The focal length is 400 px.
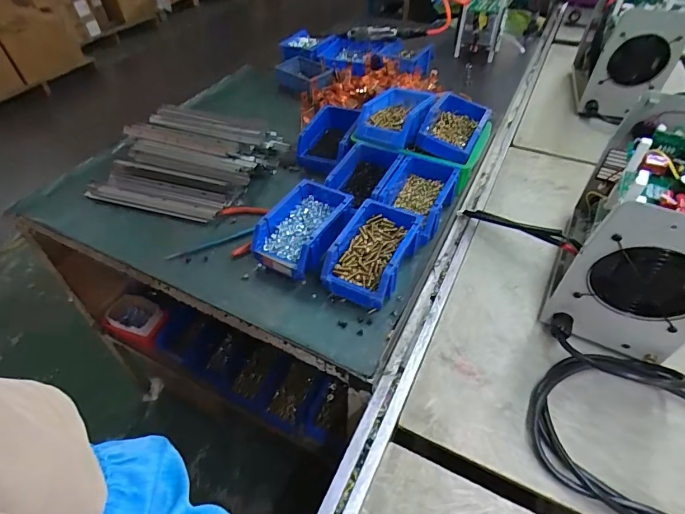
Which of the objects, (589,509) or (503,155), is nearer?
(589,509)

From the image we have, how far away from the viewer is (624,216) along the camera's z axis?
41.5cm

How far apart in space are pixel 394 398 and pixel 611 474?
254mm

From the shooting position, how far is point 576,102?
1020 millimetres

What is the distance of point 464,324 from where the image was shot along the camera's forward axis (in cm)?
59.3

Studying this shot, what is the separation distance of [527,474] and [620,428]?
138 mm

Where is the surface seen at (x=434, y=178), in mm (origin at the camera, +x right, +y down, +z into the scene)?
(174, -147, 749)

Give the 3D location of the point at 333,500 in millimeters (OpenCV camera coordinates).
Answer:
(-10, 269, 437)

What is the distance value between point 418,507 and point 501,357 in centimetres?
22.4

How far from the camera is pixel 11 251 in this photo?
1.74 metres

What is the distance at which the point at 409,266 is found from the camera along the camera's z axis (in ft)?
2.12

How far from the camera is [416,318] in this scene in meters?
0.60

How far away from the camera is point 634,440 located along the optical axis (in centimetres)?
47.3

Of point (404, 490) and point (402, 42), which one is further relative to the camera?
point (402, 42)

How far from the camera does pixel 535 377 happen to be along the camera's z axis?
0.52 metres

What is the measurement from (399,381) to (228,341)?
1.911 ft

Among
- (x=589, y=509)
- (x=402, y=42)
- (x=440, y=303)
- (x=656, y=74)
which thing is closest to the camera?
(x=589, y=509)

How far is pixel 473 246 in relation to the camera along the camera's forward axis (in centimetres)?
70.1

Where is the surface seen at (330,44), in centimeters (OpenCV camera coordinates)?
(-3.4, -60.0, 112.1)

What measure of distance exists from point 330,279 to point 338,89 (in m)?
0.61

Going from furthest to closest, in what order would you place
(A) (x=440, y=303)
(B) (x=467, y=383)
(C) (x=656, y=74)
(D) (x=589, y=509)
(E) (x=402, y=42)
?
(E) (x=402, y=42) → (C) (x=656, y=74) → (A) (x=440, y=303) → (B) (x=467, y=383) → (D) (x=589, y=509)

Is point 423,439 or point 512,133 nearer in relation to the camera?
point 423,439

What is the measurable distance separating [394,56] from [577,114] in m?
0.48
